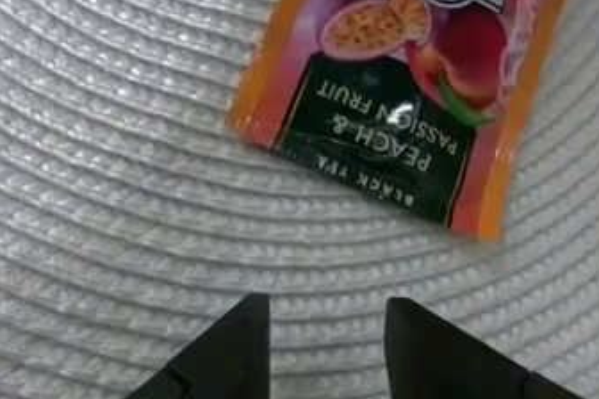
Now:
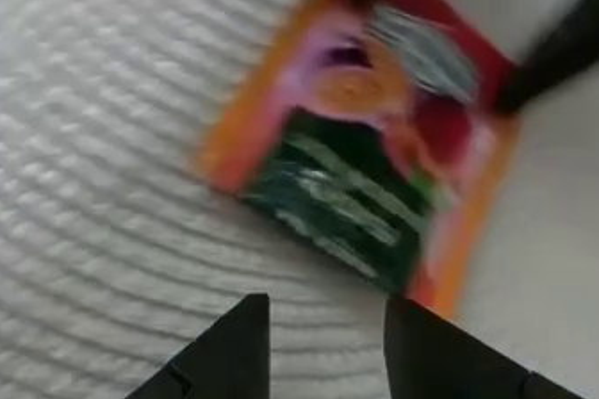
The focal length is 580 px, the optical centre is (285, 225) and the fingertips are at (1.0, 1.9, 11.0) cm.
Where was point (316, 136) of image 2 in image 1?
[339, 82]
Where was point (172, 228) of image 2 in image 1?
[218, 190]
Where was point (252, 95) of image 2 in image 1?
[272, 51]
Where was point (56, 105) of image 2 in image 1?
[92, 93]
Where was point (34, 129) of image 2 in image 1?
[77, 118]
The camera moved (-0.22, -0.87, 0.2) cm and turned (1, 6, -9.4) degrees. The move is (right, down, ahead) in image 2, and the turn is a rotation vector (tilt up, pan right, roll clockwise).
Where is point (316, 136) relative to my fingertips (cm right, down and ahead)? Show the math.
In image 1: (339, 82)
Lens distortion: small
Corrected for the turn = (339, 82) rotated by (-1, -6, 9.4) degrees = (300, 99)
Disparity in y = 99 - 136 = -37 px
Pixels from centre = 99 - 225 = -126 px
Depth = (focal length · move down - pixels from centre · move ahead) / disparity = (580 · (-0.87) - (-126) · 0.2) / (-37) = (-504.6 - (-25.2)) / (-37) = -479.4 / (-37) = 13.0 cm
Right of the camera = (x - centre x) · depth / focal length = (316 - 285) · 13.0 / 580 = 0.7 cm
Down from the camera = (y - centre y) · depth / focal length = (136 - 225) · 13.0 / 580 = -2.0 cm
Offset = (right, down, depth) - fingertips = (0.7, -2.0, 13.0) - (1.0, 1.9, 11.0) = (-0.3, -3.9, 2.0) cm
If I closed now, would that point be between the fingertips? no
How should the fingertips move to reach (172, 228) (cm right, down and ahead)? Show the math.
In image 1: (218, 190)
Lens distortion: small
Corrected for the turn = (218, 190) rotated by (-1, -6, 9.4) degrees = (162, 184)
Disparity in y = 184 - 228 = -44 px
Pixels from centre = 184 - 225 = -41 px
Depth = (focal length · move down - pixels from centre · move ahead) / disparity = (580 · (-0.87) - (-41) · 0.2) / (-44) = (-504.6 - (-8.2)) / (-44) = -496.4 / (-44) = 11.3 cm
Right of the camera = (x - centre x) · depth / focal length = (172 - 285) · 11.3 / 580 = -2.2 cm
Down from the camera = (y - centre y) · depth / focal length = (228 - 225) · 11.3 / 580 = 0.1 cm
Offset = (right, down, depth) - fingertips = (-2.2, 0.1, 11.3) - (1.0, 1.9, 11.0) = (-3.2, -1.8, 0.3) cm
If I closed now, would that point be between the fingertips? maybe
